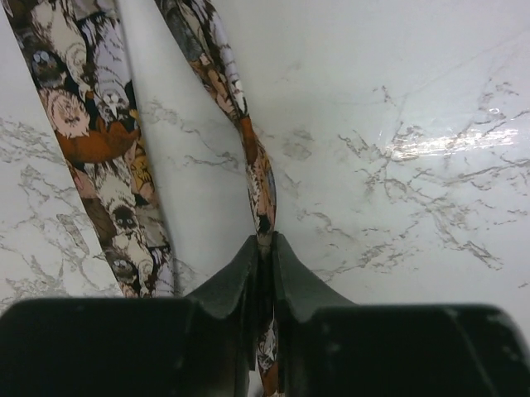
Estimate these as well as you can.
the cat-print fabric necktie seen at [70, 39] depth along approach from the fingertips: 5 cm.
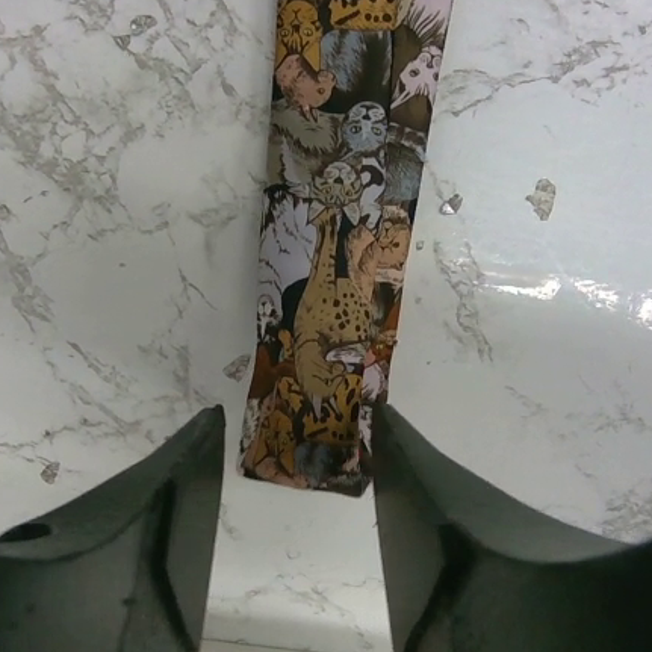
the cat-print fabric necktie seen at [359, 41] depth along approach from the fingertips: 7 cm.
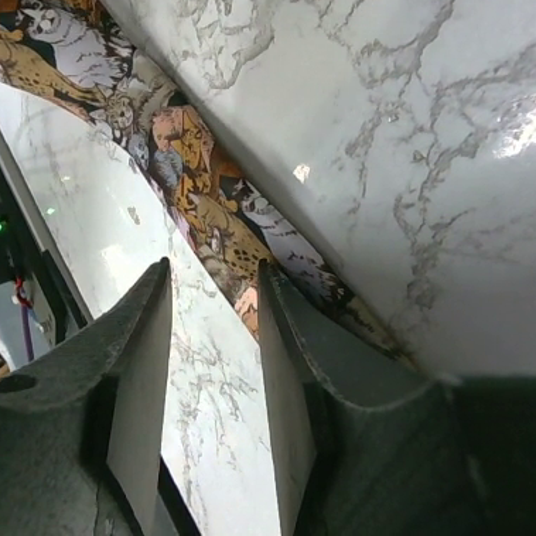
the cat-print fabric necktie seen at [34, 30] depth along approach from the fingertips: 8 cm.
